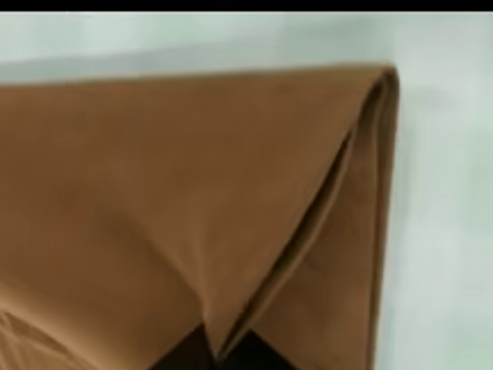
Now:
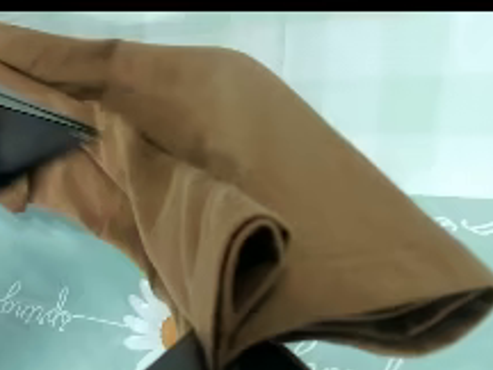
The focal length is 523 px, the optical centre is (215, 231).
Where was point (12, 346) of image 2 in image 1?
out of view
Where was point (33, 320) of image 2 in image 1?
out of view
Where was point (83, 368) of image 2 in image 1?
out of view
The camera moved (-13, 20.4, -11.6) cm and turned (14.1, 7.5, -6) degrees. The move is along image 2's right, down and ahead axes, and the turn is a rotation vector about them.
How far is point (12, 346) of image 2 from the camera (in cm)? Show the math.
Same point in image 1: out of view, so can't triangulate
Estimated depth ≈ 57.5 cm
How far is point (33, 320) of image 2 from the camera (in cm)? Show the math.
Same point in image 1: out of view, so can't triangulate
Estimated depth ≈ 55.6 cm
